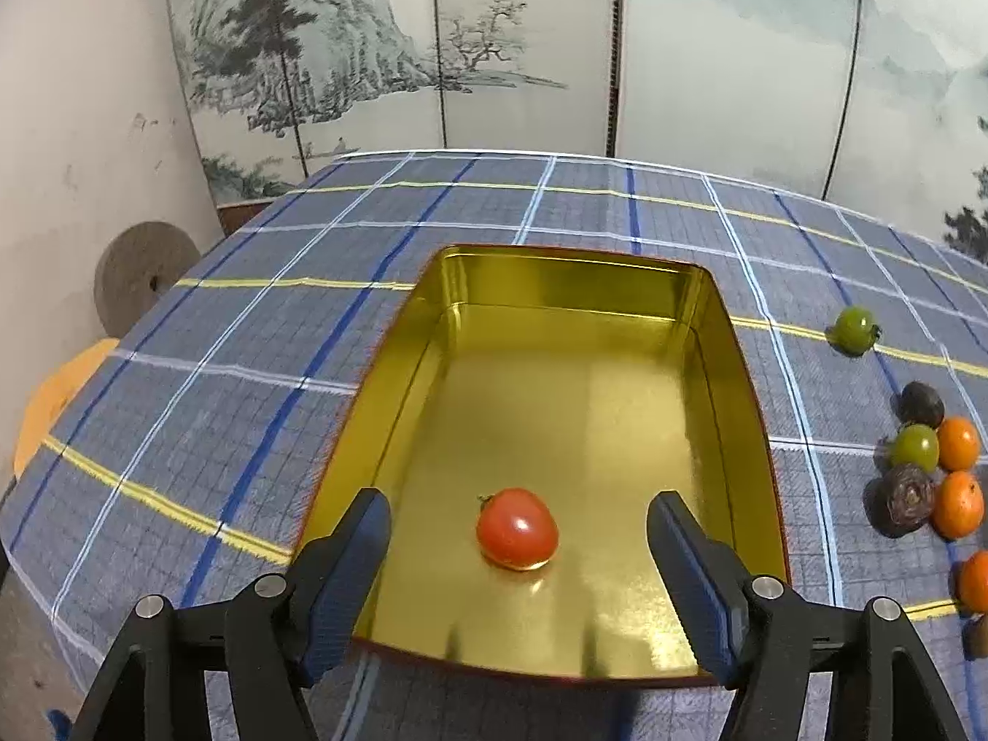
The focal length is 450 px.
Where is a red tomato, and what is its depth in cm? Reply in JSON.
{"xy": [516, 529], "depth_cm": 16.6}
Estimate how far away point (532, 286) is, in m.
0.294
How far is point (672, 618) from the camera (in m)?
0.162
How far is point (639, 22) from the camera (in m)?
0.635
